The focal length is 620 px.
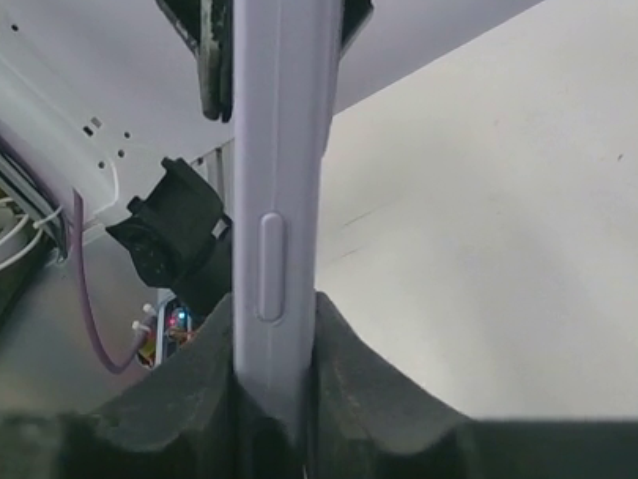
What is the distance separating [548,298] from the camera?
0.424 metres

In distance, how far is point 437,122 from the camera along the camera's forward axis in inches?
25.02

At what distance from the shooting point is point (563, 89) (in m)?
0.576

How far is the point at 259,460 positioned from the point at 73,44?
73.0 cm

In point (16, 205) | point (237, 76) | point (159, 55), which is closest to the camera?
point (237, 76)

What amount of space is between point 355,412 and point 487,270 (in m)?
0.405

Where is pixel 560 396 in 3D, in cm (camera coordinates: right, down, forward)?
(14.3, 9.3, 37.2)

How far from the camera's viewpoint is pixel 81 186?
1.495ft

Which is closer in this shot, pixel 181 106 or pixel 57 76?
pixel 57 76

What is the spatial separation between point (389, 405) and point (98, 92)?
765 mm

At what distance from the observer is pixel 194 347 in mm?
105

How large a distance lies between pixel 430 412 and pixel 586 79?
0.568 metres

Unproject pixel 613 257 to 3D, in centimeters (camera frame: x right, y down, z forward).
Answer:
(19.7, 1.2, 42.3)

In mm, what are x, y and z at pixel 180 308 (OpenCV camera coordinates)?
(-138, 68, 605)

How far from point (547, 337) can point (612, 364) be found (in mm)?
42

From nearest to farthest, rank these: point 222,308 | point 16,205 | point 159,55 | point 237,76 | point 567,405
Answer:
point 237,76
point 222,308
point 567,405
point 159,55
point 16,205

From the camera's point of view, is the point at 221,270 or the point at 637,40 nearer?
the point at 221,270

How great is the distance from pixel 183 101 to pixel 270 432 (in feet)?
2.408

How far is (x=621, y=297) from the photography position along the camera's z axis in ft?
1.313

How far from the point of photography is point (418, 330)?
0.457 metres

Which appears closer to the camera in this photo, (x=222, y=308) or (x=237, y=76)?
(x=237, y=76)

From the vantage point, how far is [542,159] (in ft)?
1.714

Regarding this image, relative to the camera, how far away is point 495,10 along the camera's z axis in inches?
30.88
